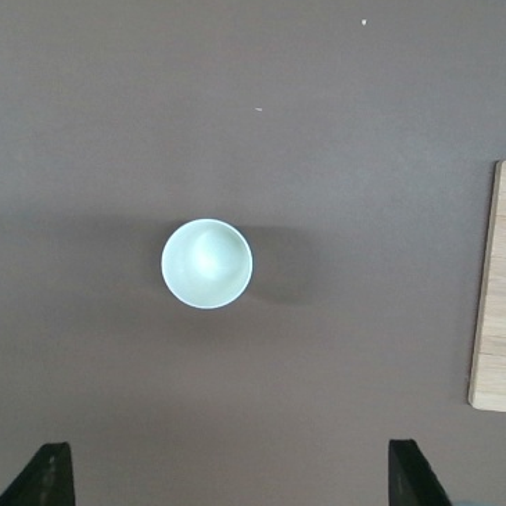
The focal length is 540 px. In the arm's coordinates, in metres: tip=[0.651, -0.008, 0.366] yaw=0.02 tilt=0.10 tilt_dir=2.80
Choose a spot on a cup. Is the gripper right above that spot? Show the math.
Cup: at (208, 257)
Spot straight below the gripper: (285, 282)
Gap right in the image ~ -0.077 m
Gap up in the image ~ 0.026 m
Image right, in the arm's axes = (cos(yaw), sin(yaw)) = (cos(0.02), sin(0.02)) = (1.000, 0.020)
Image up, in the arm's axes = (-sin(yaw), cos(yaw)) = (-0.020, 1.000)
Move = gap right * image right + gap up * image up = -0.077 * (1.000, 0.020) + 0.026 * (-0.020, 1.000) = (-0.078, 0.024) m
Target = tip + move = (0.651, -0.008) + (-0.078, 0.024) = (0.573, 0.016) m
Distance to move = sqrt((-0.078)**2 + 0.024**2) = 0.082 m
Lined up (within 0.02 m)? 0.082 >= 0.02, so no
